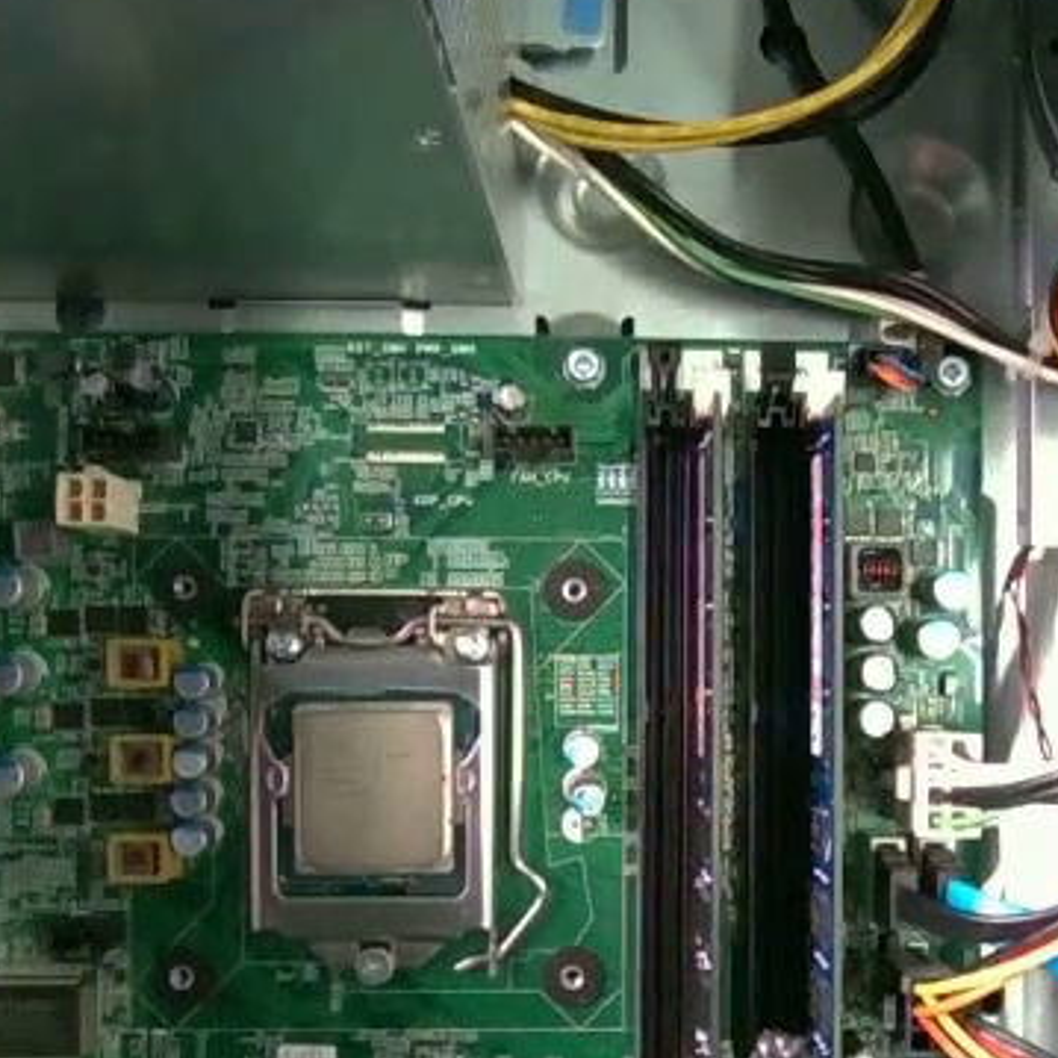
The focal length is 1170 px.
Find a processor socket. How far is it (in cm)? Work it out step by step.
Pixel: (378, 788)
Opposite edges: (374, 699), (374, 876)
Apparent size = 876 − 699 = 177 px
True size ≈ 3.3 cm
Depth = focal length × true size ÷ apparent size = 1170 × 3.3 ÷ 177 = 21.8 cm
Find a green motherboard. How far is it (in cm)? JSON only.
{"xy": [172, 523], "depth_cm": 22.5}
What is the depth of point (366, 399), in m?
0.23
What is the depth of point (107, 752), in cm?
22.3
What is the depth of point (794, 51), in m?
0.24
